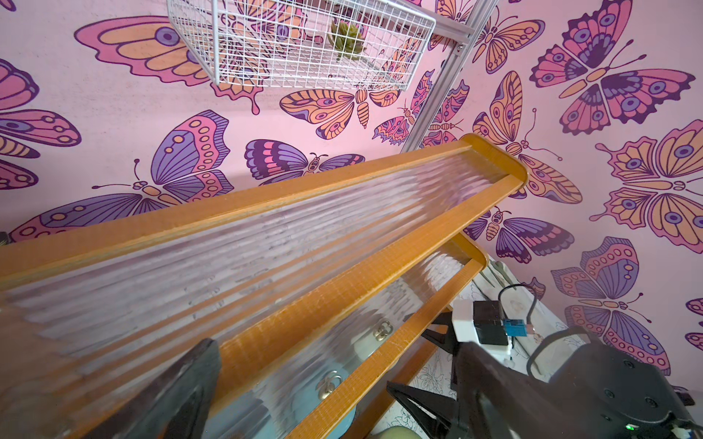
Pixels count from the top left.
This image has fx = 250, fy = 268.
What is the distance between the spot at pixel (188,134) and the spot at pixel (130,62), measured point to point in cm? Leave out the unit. 11.0
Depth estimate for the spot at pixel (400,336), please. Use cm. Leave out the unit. 28.2
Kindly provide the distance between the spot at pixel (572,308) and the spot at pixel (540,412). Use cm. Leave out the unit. 80.6
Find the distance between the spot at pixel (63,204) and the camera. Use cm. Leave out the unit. 34.4
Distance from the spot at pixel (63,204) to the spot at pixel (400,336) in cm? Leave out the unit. 48.4
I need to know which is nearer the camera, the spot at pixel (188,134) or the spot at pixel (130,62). spot at pixel (130,62)
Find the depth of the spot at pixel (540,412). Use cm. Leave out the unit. 6.6
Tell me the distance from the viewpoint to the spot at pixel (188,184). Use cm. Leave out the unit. 44.6
